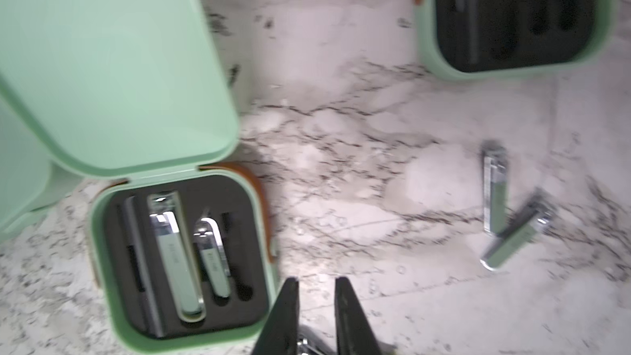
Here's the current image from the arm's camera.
You point straight at the small clipper at <494, 154> after moving 12 centimetres to the right and 0 centimetres up.
Along the tool axis, the small clipper at <494, 154> sits beyond the tool tip by 10 centimetres.
